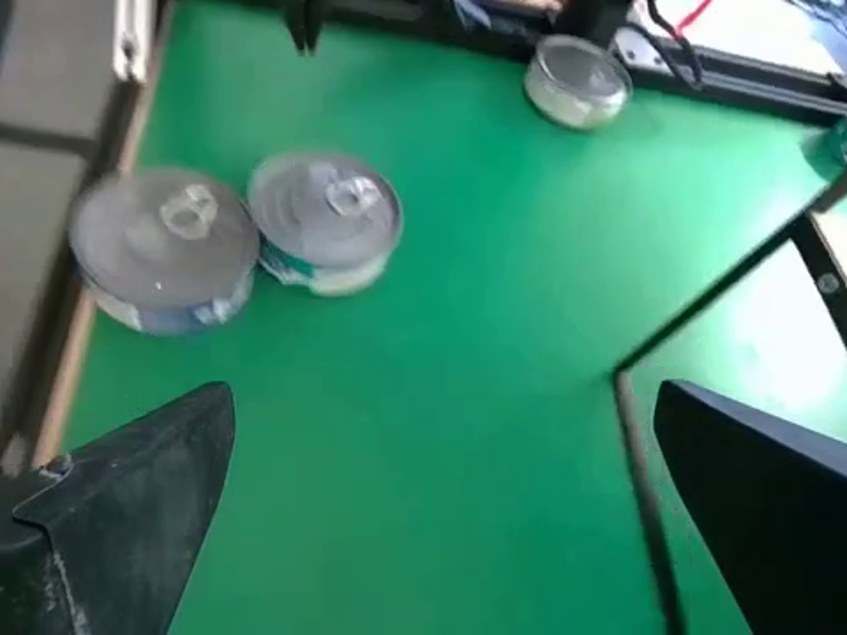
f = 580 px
1. Width across the tuna can seen at <163, 228>, please. (in inches)
Roughly 3.3 inches.
2. Estimate the distance between the camera and the tuna can seen at <163, 228>. (in inches)
Close to 11.4 inches.
